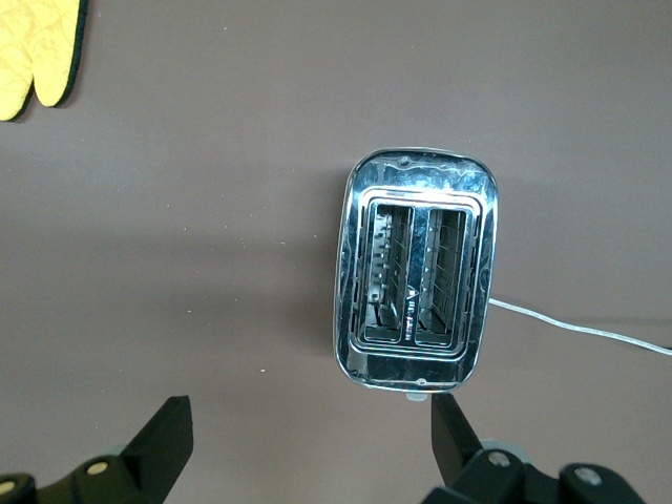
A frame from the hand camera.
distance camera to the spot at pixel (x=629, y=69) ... 54.0 centimeters.
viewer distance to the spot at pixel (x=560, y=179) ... 56.1 centimeters.
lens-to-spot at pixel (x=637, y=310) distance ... 57.7 centimeters.
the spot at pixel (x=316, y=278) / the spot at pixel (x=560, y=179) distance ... 36.9 centimeters.
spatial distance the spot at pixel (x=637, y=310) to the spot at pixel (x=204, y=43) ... 72.1 centimeters.
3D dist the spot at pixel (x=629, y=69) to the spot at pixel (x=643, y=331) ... 36.4 centimeters.
